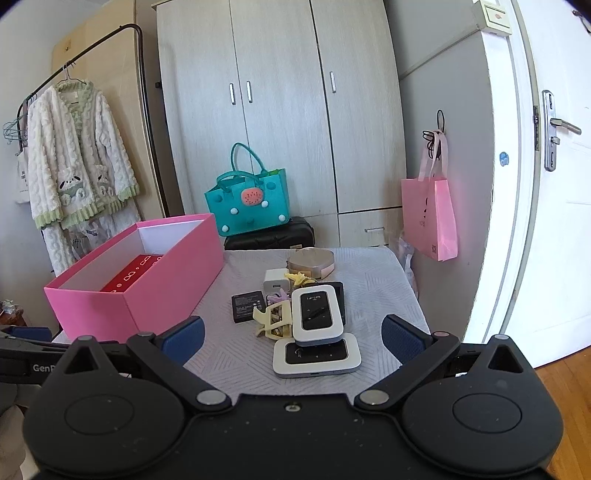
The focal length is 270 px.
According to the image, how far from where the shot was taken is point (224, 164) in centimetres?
114.3

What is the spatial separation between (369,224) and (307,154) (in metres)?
0.453

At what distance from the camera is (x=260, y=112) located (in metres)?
1.056

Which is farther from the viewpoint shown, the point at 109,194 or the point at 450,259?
the point at 109,194

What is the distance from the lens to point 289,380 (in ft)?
0.888

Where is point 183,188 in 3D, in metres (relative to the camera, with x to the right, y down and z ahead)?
(-0.502, -0.314, 1.177)

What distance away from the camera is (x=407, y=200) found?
1012 mm

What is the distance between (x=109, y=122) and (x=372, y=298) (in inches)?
52.83

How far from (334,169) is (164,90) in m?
0.871

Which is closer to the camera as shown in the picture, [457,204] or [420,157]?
[457,204]

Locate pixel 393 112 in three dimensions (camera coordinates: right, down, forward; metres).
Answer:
(0.459, -0.649, 1.065)

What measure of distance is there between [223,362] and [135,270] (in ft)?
1.029

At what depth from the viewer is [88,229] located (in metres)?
1.262

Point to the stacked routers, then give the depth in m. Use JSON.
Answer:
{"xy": [317, 338], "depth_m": 0.295}

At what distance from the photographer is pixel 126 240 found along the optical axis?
0.506 m

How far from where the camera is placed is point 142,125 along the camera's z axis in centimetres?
112.8

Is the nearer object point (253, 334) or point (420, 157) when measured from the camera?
point (253, 334)

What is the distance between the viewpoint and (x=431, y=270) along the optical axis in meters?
1.023
